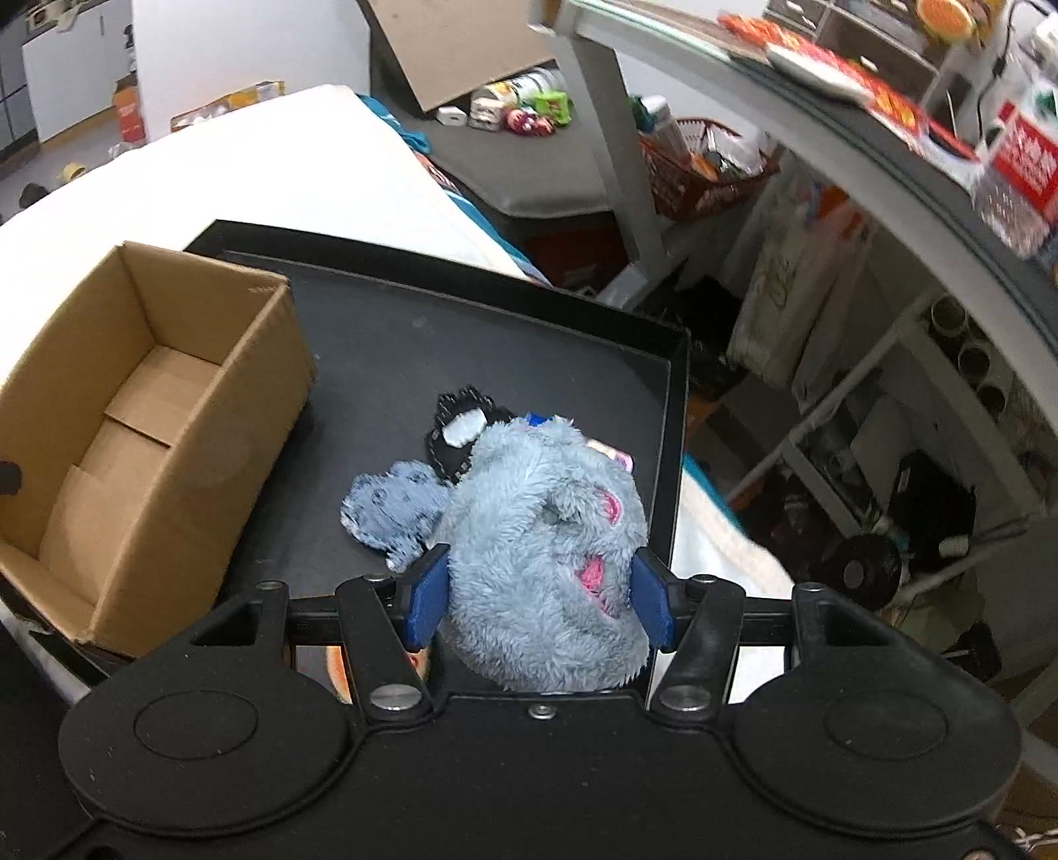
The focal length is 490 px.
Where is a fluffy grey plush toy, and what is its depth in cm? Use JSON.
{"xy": [549, 550], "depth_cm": 12.5}
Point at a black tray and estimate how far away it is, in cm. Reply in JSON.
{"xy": [424, 318], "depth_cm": 34.7}
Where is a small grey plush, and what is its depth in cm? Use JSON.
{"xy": [391, 510], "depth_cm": 24.9}
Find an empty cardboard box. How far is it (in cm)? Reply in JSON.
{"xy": [133, 397], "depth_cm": 25.5}
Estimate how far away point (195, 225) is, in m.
0.37
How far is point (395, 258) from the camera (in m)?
0.34
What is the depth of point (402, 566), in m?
0.23
